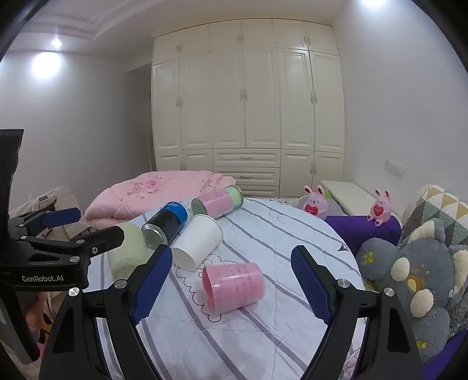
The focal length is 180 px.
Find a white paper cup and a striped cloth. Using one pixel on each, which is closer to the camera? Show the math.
White paper cup: pixel (197, 242), depth ≈ 28.4 cm
Striped cloth: pixel (263, 336), depth ≈ 16.6 cm
Comparison: 16.6 < 28.4
Closer: striped cloth
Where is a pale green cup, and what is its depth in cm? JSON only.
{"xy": [127, 251], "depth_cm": 23.2}
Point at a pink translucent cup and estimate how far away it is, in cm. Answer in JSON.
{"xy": [234, 287], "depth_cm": 19.3}
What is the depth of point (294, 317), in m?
0.186
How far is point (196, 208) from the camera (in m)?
0.440
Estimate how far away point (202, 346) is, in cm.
15.5
